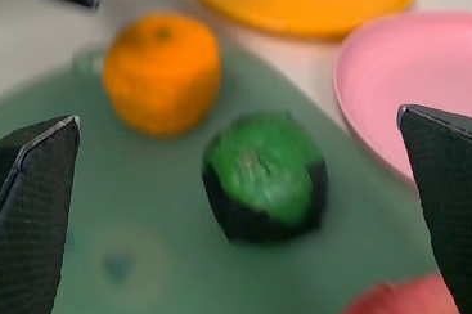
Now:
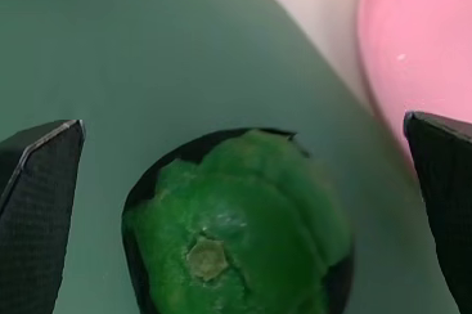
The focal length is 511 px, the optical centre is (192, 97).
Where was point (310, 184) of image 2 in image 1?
[298, 133]
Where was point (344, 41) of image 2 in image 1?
[328, 94]
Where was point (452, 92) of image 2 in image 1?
hidden
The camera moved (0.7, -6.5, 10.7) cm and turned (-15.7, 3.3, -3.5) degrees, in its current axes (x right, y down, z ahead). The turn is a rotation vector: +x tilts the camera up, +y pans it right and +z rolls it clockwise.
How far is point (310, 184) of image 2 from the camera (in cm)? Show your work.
In image 1: (298, 133)
Lens distortion: small
With the camera's turn undone = (298, 133) rotated by (15.7, -3.3, 3.5) degrees = (271, -3)
Disparity in y = -3 − 184 = -187 px
Pixels from centre = -3 − 97 = -100 px
Depth = (focal length × move down − pixels from centre × move ahead) / disparity = (511 × (-6.5) − (-100) × 10.7) / (-187) = (-3321.5 − (-1070)) / (-187) = -2251.5 / (-187) = 12.0 cm
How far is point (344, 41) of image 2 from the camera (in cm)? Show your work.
In image 1: (328, 94)
Lens distortion: small
With the camera's turn undone = (328, 94) rotated by (15.7, -3.3, 3.5) degrees = (306, -41)
Disparity in y = -41 − 41 = -82 px
Pixels from centre = -41 − 97 = -138 px
Depth = (focal length × move down − pixels from centre × move ahead) / disparity = (511 × (-6.5) − (-138) × 10.7) / (-82) = (-3321.5 − (-1476.6)) / (-82) = -1844.9 / (-82) = 22.5 cm
